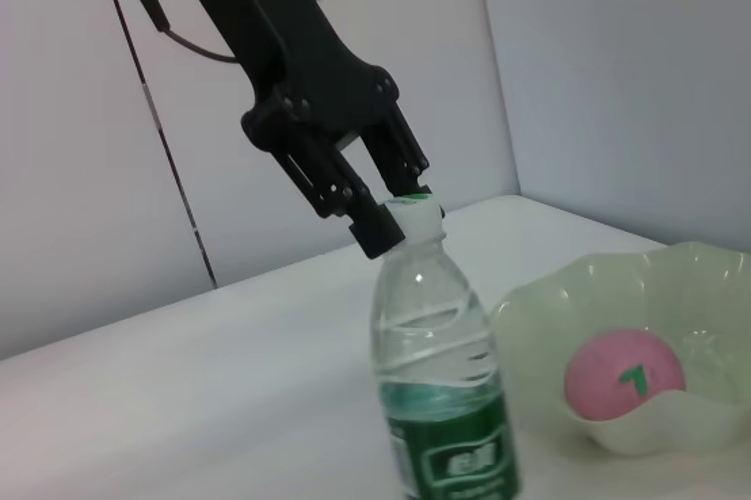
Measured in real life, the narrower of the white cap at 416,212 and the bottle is the white cap.
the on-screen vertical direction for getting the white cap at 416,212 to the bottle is down
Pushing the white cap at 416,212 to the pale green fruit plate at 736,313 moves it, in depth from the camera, farther
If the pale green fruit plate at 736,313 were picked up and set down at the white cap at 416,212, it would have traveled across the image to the left.
